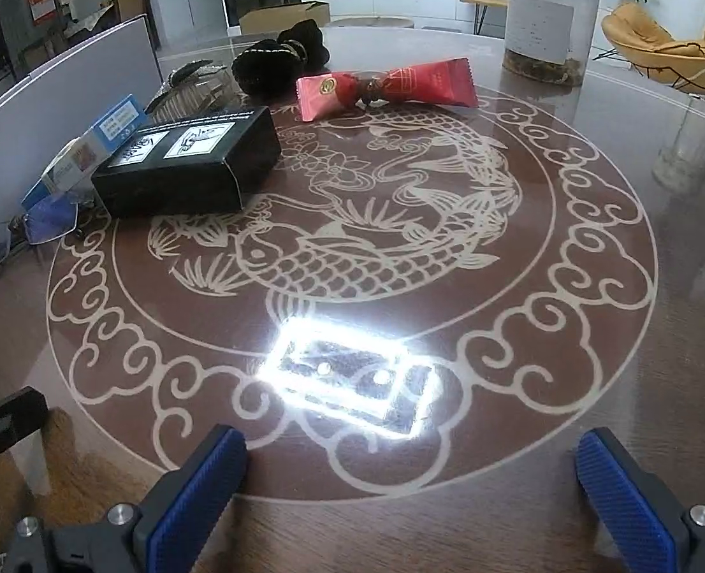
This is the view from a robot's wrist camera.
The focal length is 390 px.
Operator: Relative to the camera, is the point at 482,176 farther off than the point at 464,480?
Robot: yes
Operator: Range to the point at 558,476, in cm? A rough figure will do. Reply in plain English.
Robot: The camera is 10 cm from the point at 558,476.
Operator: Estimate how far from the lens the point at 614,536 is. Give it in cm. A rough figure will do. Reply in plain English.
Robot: 7 cm from the camera.
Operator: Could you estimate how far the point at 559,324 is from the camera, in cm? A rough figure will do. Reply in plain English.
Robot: 13 cm.
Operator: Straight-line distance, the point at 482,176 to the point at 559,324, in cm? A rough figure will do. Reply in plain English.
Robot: Roughly 10 cm in a straight line.
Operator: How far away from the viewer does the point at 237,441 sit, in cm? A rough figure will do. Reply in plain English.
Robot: The depth is 11 cm.
